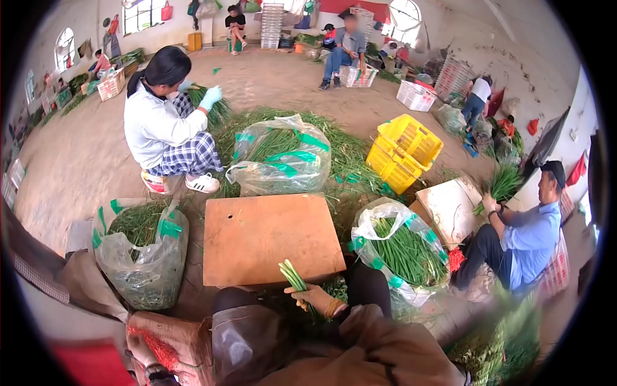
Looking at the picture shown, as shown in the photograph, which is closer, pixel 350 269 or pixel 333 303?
pixel 333 303

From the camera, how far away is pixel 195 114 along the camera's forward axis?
79.9 centimetres

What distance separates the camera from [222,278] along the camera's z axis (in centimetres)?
57.3

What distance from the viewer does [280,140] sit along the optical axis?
1.08m

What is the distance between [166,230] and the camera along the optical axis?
27.29 inches

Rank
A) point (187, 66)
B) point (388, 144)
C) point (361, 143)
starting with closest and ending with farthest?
point (187, 66) < point (388, 144) < point (361, 143)

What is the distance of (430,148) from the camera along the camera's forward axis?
162.2 cm

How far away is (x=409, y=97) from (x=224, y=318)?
3.63 m

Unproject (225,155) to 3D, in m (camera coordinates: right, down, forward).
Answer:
(-0.556, -0.190, 1.326)

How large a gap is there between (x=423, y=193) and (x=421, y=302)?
1.994 ft

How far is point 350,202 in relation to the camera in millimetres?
1290

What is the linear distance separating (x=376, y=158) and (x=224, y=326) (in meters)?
1.38

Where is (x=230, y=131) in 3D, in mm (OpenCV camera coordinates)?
(-581, -400, 1462)

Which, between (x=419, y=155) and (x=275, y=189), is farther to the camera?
(x=419, y=155)

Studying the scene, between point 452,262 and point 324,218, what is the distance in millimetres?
785

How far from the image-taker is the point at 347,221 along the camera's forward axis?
3.794 feet

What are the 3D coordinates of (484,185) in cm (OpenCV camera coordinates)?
(230.8, 5.0, 171.3)

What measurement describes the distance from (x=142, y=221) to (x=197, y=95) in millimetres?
823

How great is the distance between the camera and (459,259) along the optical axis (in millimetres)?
764

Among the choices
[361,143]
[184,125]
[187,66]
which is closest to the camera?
[187,66]

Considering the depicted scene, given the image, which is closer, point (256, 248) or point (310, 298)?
point (310, 298)

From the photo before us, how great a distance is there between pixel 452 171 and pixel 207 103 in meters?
2.55

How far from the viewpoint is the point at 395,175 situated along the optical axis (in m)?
1.33
